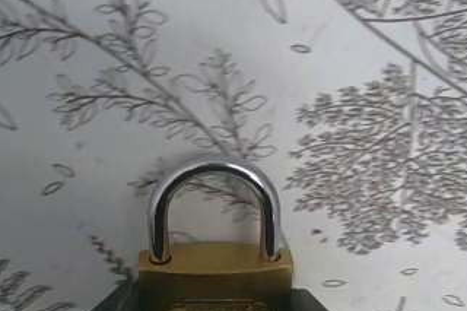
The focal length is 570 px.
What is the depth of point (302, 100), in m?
0.129
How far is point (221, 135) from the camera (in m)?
0.131
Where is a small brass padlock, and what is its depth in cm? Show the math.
Position in the image: (213, 298)
Opposite edges: (139, 262), (291, 262)
Size in the image = 291 - 139 = 152 px
True size ≈ 3.7 cm
Depth = focal length × true size / size in the image = 570 × 3.7 / 152 = 13.9 cm
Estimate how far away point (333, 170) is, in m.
0.139
